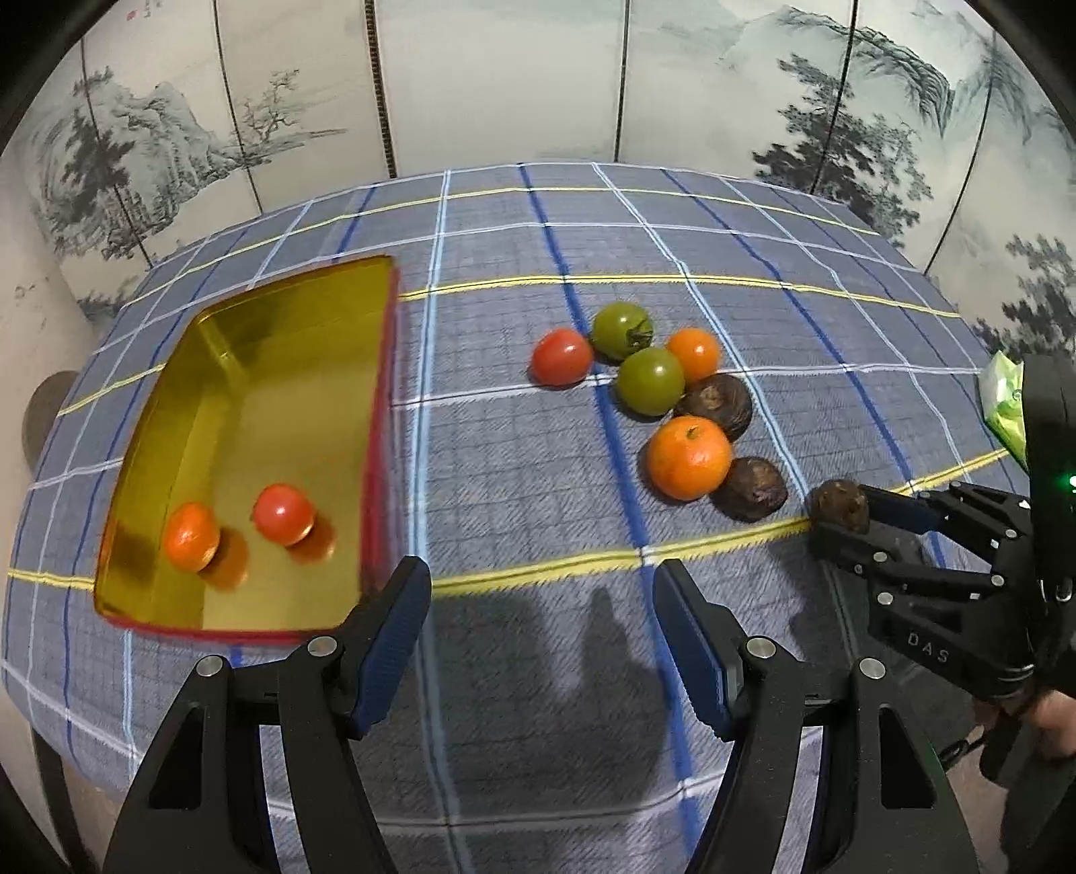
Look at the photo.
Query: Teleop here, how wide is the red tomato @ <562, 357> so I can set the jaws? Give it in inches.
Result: That'd be about 1.4 in.
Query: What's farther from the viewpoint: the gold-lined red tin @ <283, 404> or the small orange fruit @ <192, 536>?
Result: The gold-lined red tin is more distant.
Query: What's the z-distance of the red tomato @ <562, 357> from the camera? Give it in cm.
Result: Its depth is about 21.8 cm.
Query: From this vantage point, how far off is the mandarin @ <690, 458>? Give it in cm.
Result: Maybe 17.5 cm.
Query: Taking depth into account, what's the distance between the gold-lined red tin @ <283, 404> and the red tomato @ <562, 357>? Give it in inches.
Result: approx 7.1 in
